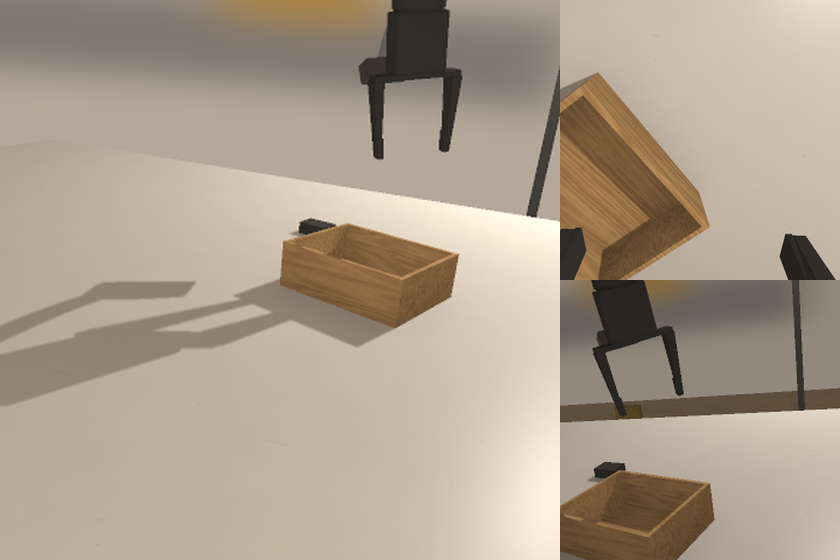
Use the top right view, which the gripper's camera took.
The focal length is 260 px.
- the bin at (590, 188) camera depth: 23.4 cm
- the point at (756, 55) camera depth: 21.8 cm
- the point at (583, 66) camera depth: 19.6 cm
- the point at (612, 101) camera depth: 18.7 cm
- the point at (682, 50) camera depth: 20.5 cm
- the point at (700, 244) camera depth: 28.8 cm
